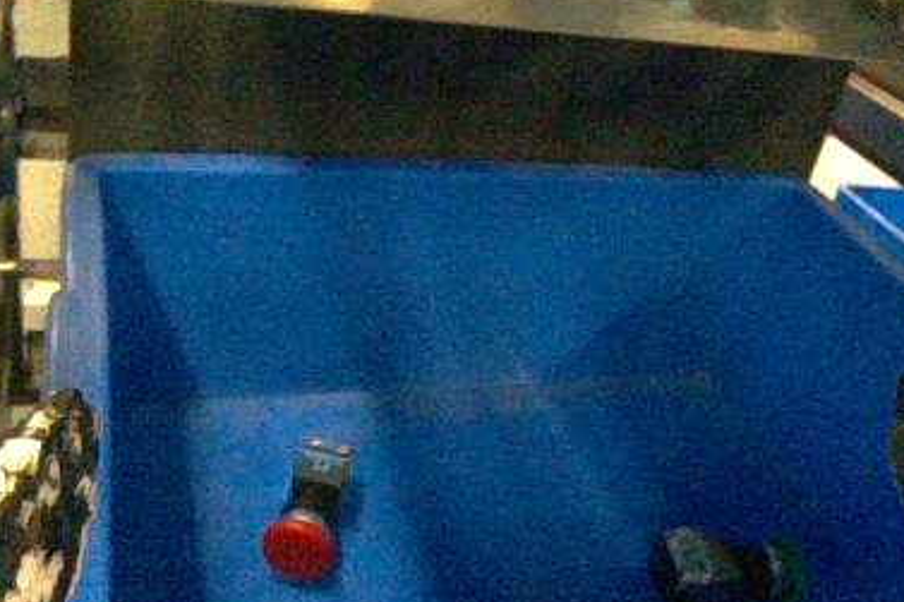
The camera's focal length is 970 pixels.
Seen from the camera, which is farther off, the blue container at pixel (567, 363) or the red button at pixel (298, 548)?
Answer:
The more distant is the blue container.
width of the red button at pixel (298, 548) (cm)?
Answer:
Around 3.8 centimetres across.
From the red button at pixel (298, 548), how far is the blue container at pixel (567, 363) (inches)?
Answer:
Estimated: 9.8 inches.
